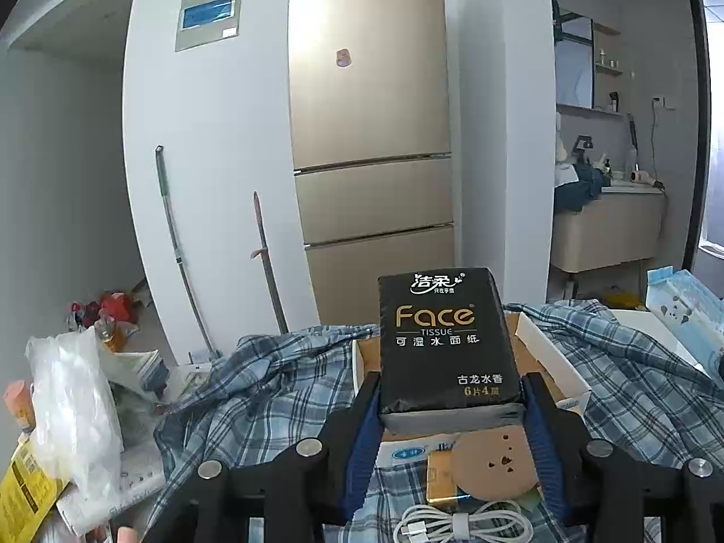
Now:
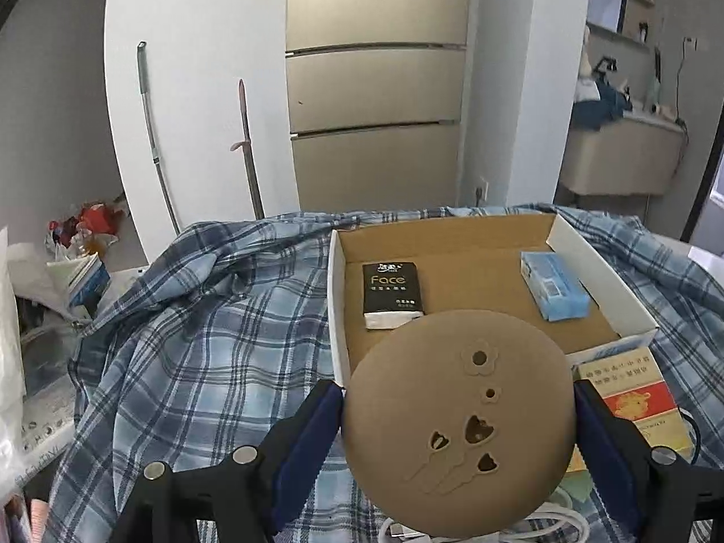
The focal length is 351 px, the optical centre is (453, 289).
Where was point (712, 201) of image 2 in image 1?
[703, 252]
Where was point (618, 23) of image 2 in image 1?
[591, 95]
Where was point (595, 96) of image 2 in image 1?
[574, 178]
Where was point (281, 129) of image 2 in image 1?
[295, 240]
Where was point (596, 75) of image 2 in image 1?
[575, 155]
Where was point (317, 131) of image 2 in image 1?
[328, 242]
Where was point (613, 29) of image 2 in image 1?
[586, 104]
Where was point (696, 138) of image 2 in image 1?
[676, 197]
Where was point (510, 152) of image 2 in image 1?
[502, 243]
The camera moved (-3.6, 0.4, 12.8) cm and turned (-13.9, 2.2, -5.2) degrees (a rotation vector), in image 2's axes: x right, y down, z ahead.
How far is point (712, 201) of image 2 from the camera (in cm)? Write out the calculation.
In image 1: (703, 252)
Lens distortion: too large to triangulate
Estimated depth ~ 184.1 cm
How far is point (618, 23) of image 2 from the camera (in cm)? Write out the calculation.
In image 1: (591, 95)
Lens distortion: too large to triangulate
Estimated depth ~ 137.3 cm
